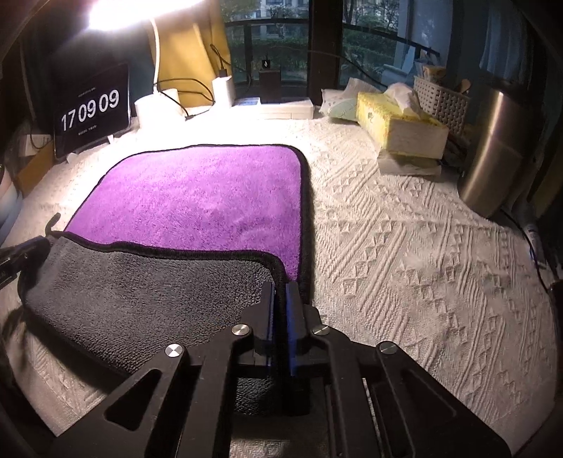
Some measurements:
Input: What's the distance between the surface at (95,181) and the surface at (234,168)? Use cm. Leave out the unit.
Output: 23.9
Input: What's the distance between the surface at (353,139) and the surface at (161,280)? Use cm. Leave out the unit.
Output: 30.9
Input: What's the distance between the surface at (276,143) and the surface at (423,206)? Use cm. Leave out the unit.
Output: 20.6
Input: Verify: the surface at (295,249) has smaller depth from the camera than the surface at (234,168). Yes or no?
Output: yes
